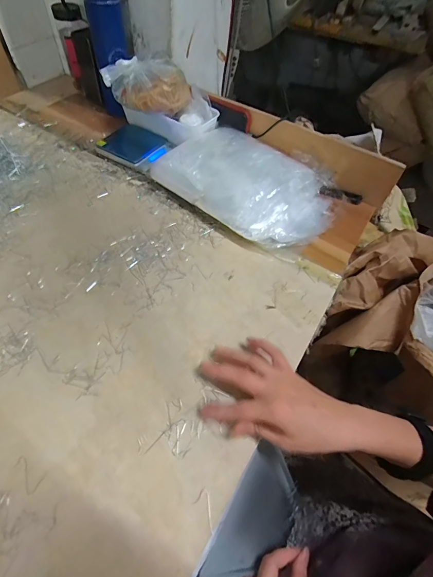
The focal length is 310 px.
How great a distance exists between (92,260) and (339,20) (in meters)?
1.850

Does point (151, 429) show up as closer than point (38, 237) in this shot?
Yes

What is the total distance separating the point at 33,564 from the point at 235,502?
0.598 ft

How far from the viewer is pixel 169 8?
0.531 meters

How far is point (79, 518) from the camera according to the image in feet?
0.924

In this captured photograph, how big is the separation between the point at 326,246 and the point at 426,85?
125.6cm

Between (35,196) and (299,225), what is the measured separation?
0.441 m

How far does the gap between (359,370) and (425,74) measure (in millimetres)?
1324

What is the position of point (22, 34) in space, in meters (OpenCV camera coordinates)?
(-0.412, -0.539, 0.648)

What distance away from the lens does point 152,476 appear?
0.304 meters

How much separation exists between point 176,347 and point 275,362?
12.2 centimetres

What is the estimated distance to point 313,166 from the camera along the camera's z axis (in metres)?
0.552

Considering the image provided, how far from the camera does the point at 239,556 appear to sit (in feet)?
1.002

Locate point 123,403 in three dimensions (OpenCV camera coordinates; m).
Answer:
(-0.103, 0.128, 0.338)

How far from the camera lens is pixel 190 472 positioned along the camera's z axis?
12.09 inches

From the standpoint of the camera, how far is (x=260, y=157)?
0.538 metres

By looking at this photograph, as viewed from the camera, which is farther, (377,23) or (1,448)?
(377,23)

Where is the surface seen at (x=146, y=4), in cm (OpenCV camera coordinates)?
(-12.6, -50.9, 54.8)

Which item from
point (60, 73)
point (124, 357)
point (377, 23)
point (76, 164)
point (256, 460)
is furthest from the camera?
point (377, 23)

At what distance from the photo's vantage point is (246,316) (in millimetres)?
420

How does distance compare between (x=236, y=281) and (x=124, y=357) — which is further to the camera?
(x=236, y=281)

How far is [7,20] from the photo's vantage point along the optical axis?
2.024ft

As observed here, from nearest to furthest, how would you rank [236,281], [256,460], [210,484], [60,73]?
[210,484] < [256,460] < [236,281] < [60,73]
